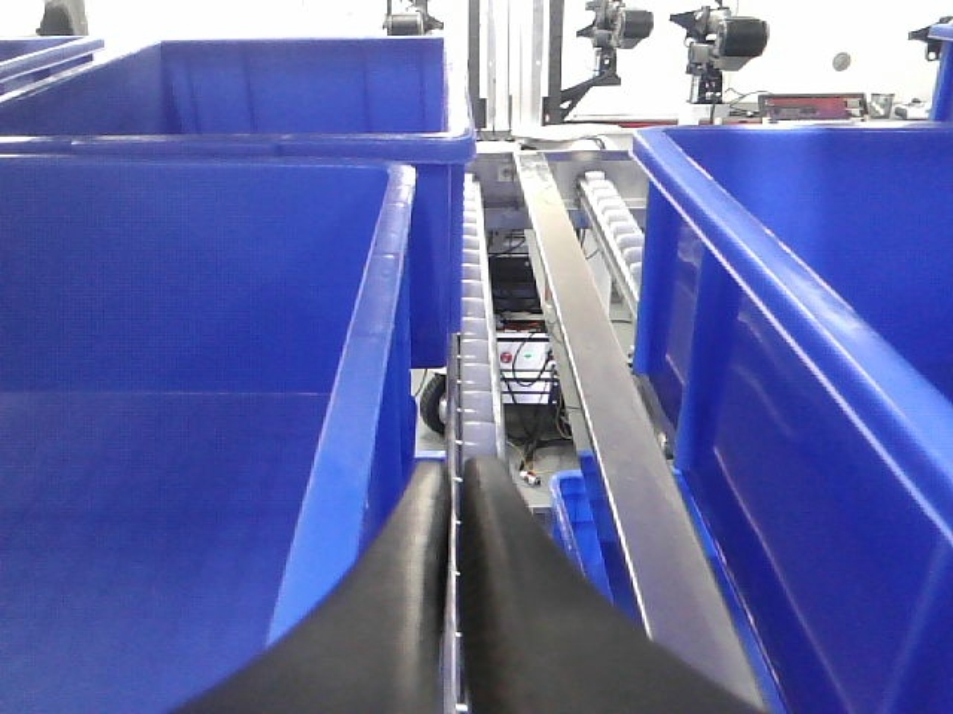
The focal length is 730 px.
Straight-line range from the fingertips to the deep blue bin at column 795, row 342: 167 mm.
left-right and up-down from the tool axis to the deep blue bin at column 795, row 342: Right 113 mm, then down 23 mm.
